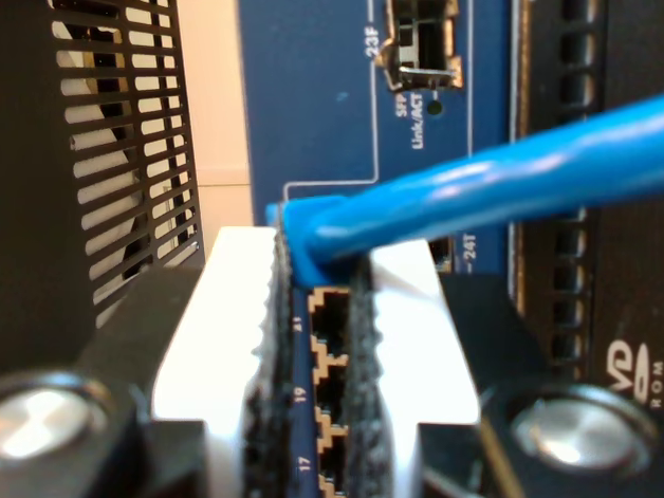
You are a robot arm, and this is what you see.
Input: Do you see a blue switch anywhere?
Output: Yes
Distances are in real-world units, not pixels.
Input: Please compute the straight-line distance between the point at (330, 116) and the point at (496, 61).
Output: Roughly 1 in
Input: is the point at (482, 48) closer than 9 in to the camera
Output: Yes
